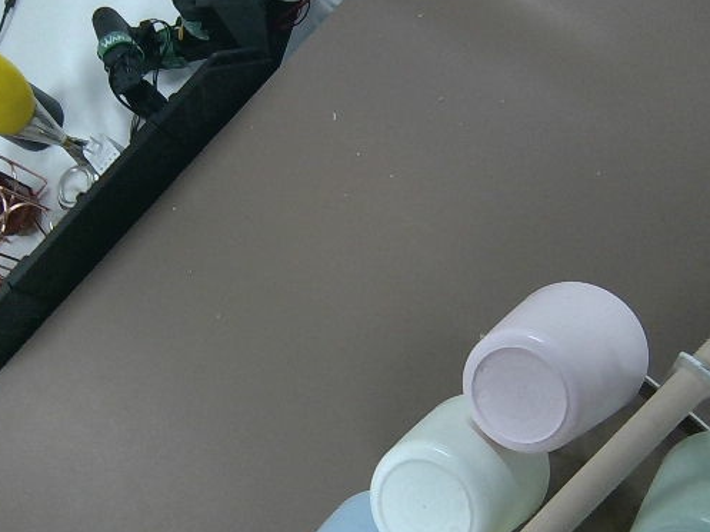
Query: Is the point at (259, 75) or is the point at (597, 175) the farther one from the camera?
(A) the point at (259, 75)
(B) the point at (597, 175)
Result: A
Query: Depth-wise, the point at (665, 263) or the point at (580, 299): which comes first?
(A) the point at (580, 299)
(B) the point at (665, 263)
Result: A
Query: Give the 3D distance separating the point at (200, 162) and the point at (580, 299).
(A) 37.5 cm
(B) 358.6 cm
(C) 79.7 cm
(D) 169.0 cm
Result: A
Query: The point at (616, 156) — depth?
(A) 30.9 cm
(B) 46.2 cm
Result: B
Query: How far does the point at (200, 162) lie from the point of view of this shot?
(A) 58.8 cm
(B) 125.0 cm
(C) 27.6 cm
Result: A
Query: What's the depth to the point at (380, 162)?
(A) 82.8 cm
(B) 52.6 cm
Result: B
